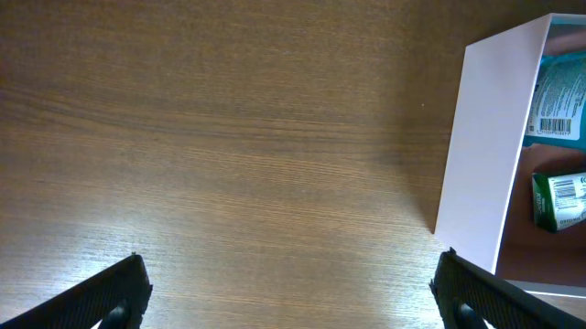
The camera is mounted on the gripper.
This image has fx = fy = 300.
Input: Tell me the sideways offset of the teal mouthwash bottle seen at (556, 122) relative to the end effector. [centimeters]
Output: Maybe 18.4 cm to the right.
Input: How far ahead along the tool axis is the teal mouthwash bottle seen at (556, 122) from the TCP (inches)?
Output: The teal mouthwash bottle seen at (556, 122): 5.0 in.
